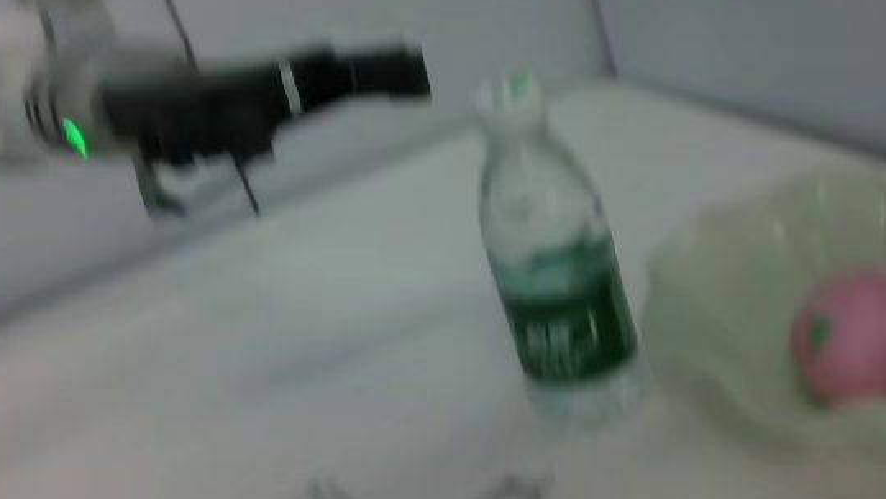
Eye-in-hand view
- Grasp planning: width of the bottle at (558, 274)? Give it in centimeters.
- 5.6 centimeters
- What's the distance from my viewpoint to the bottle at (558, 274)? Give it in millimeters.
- 446 millimeters
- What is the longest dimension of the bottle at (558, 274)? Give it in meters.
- 0.150 meters
